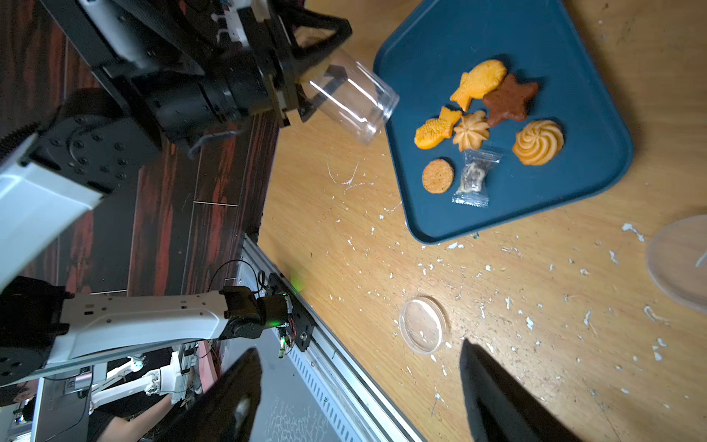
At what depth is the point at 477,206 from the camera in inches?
11.30

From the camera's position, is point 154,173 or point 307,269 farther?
point 154,173

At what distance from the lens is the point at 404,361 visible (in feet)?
1.142

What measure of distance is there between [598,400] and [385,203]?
29.3cm

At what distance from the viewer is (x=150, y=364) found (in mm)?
1114

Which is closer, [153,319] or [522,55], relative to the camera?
[522,55]

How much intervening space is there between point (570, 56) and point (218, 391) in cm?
35.1

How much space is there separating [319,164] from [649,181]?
457 millimetres

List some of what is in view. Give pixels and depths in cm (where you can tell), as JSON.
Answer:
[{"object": "crinkled shiny clear film packet", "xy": [474, 178]}, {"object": "smooth matt blue plastic tray", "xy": [440, 42], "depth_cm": 33.4}]

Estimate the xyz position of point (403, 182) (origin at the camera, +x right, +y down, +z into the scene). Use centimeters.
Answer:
(6.6, -5.0, 36.0)

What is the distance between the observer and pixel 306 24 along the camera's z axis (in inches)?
8.95

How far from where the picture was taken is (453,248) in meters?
0.307

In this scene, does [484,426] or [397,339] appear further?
[397,339]

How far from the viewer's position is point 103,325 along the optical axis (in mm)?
317

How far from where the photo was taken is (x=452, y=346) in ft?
0.992

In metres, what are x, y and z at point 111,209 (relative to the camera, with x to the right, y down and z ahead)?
(-0.550, -0.021, 0.550)

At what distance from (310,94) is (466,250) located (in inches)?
9.68

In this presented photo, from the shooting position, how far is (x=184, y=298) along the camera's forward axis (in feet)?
1.312
